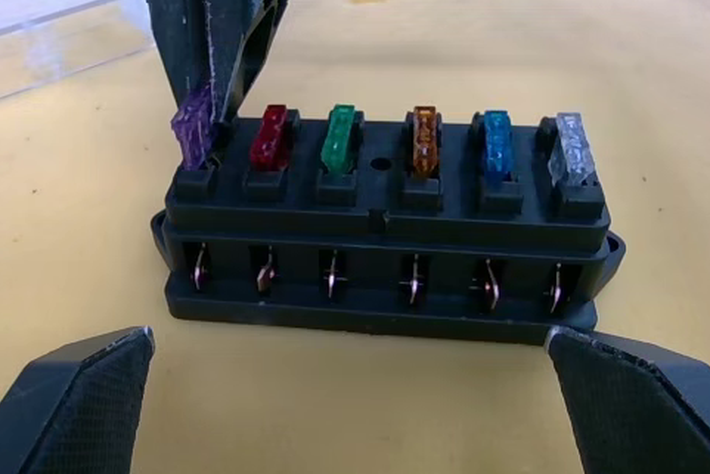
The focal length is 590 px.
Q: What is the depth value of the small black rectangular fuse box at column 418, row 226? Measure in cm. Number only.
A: 12.1
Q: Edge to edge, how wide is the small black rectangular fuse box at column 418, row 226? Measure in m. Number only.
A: 0.047
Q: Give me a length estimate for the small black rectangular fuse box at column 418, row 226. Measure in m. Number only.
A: 0.091
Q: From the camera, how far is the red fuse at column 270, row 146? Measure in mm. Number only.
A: 126
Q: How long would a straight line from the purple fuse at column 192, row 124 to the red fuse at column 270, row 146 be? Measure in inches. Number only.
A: 0.7
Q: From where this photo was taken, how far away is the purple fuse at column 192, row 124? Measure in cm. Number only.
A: 12.2
